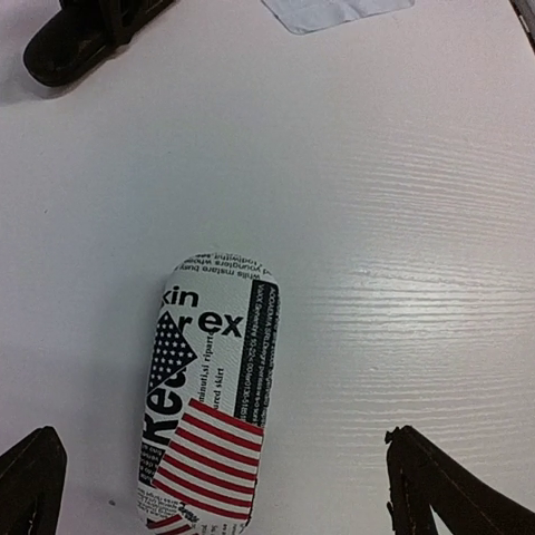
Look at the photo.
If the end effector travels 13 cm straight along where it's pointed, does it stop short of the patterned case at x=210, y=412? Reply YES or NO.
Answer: NO
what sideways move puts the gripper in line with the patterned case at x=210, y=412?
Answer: 0.6 cm left
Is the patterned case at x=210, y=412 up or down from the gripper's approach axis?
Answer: down
